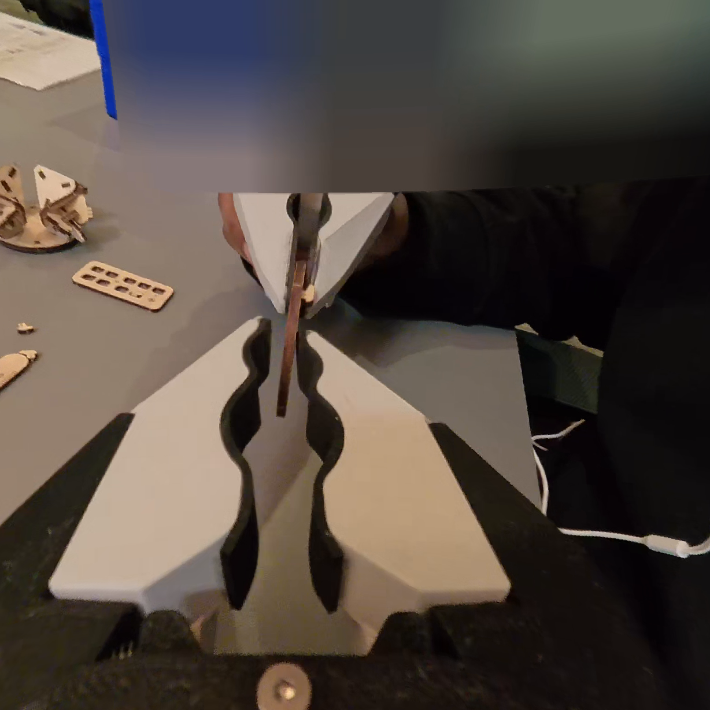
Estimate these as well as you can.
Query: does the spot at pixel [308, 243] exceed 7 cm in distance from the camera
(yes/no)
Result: Yes
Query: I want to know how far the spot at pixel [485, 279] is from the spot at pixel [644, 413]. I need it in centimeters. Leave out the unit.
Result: 12.9
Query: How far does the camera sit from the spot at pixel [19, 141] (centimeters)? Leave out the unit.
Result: 34.9
